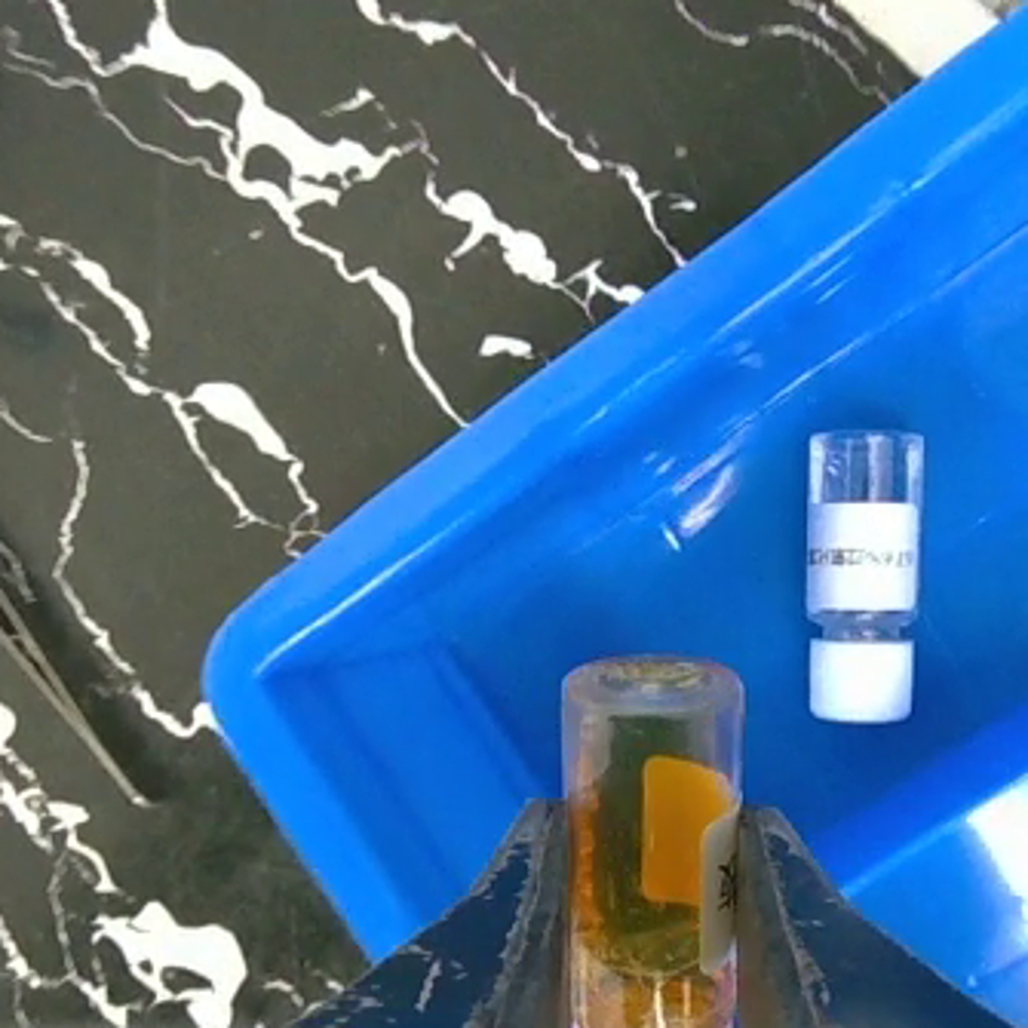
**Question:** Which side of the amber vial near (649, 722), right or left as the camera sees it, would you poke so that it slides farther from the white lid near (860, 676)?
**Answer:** right

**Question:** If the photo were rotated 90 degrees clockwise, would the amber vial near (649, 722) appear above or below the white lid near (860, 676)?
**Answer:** above

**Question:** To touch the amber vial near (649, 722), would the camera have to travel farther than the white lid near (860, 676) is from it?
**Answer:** no

